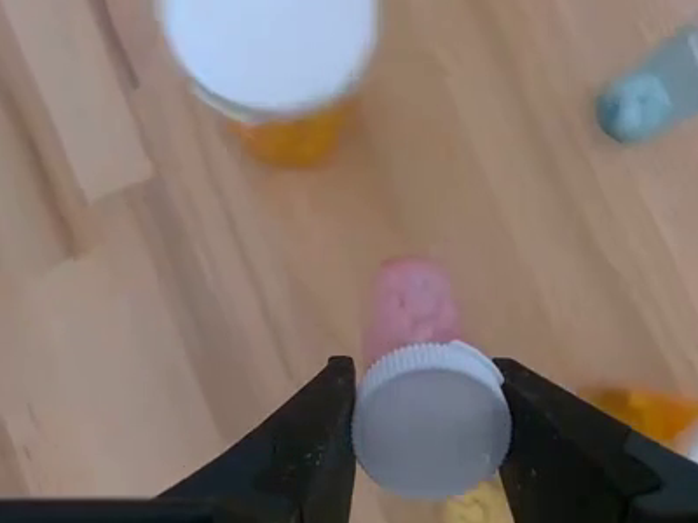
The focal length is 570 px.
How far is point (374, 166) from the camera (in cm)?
18.5
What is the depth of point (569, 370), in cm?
18.8
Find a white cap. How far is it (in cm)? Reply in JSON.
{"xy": [431, 422], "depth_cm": 8.6}
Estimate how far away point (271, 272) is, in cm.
32.7
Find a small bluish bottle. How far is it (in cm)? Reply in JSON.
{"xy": [695, 70], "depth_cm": 14.4}
